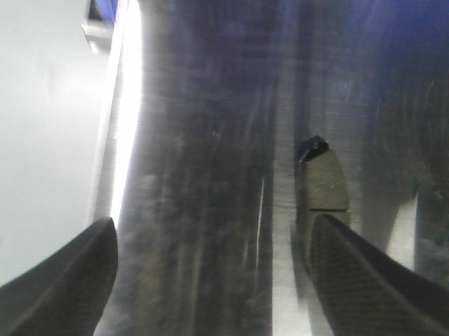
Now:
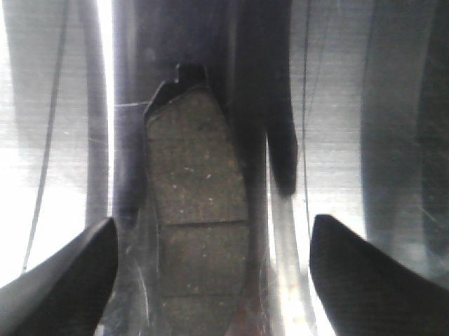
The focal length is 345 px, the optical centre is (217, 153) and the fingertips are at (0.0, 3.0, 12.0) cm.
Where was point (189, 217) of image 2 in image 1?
[322, 206]
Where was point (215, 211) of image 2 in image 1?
[335, 204]
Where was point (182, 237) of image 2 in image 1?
[319, 215]
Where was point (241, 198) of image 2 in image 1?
[346, 198]
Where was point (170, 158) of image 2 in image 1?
[315, 177]
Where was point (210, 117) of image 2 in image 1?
[334, 161]
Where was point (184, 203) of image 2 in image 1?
[320, 198]
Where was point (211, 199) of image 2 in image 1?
[333, 197]
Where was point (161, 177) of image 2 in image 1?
[311, 185]
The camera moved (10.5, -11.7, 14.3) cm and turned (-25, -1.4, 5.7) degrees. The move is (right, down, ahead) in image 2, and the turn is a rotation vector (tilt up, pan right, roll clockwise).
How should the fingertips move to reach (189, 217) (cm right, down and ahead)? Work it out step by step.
Match in image 1: (322, 206)
Lens distortion: small
Corrected for the turn = (322, 206) rotated by (25, 1.4, -5.7) degrees = (333, 40)
Shift in y = 40 - 217 = -177 px
Pixels from centre = 40 - 153 = -113 px
Depth = (focal length * move down - pixels from centre * move ahead) / shift = (345 * (-11.7) - (-113) * 14.3) / (-177) = (-4036.5 - (-1615.9)) / (-177) = -2420.6 / (-177) = 13.7 cm
Right of the camera = (x - centre x) * depth / focal length = (189 - 217) * 13.7 / 345 = -1.1 cm
Down from the camera = (y - centre y) * depth / focal length = (217 - 153) * 13.7 / 345 = 2.5 cm
Offset = (right, down, depth) - fingertips = (-1.1, 2.5, 13.7) - (0.0, 3.0, 12.0) = (-1.1, -0.5, 1.7) cm
Between the fingers? no
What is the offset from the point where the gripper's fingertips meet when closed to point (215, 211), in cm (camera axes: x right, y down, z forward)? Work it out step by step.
Match in image 1: (335, 204)
Lens distortion: small
Corrected for the turn = (335, 204) rotated by (25, 1.4, -5.7) degrees = (346, 37)
Shift in y = 37 - 211 = -174 px
Pixels from centre = 37 - 153 = -116 px
Depth = (focal length * move down - pixels from centre * move ahead) / shift = (345 * (-11.7) - (-116) * 14.3) / (-174) = (-4036.5 - (-1658.8)) / (-174) = -2377.7 / (-174) = 13.7 cm
Right of the camera = (x - centre x) * depth / focal length = (215 - 217) * 13.7 / 345 = -0.1 cm
Down from the camera = (y - centre y) * depth / focal length = (211 - 153) * 13.7 / 345 = 2.3 cm
Offset = (right, down, depth) - fingertips = (-0.1, 2.3, 13.7) - (0.0, 3.0, 12.0) = (-0.1, -0.7, 1.7) cm
Between the fingers? no
